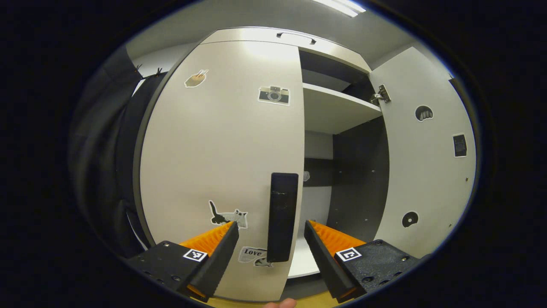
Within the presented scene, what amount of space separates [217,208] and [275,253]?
10.1cm

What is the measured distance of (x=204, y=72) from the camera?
17.6 cm

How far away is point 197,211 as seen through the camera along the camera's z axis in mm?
150

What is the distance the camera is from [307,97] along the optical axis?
25.8 centimetres

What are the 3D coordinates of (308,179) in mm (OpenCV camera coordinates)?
(133, 98, 483)

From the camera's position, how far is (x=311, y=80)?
0.386m

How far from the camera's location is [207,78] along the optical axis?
0.576ft

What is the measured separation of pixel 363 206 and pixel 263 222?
0.321 m

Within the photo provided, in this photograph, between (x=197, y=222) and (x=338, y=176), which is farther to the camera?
(x=338, y=176)

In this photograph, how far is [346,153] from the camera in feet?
1.399

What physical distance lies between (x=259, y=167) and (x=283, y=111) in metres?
0.095

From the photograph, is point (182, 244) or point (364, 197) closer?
point (182, 244)

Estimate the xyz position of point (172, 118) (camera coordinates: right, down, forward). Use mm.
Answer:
(-148, -63, 156)

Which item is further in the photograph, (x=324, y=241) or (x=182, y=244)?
(x=324, y=241)

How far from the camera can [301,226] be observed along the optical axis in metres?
0.465

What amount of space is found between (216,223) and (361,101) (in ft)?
1.270

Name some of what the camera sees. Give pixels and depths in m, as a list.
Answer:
- shoe cabinet [337, 111]: 0.303 m

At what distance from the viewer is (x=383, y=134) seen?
26.4cm
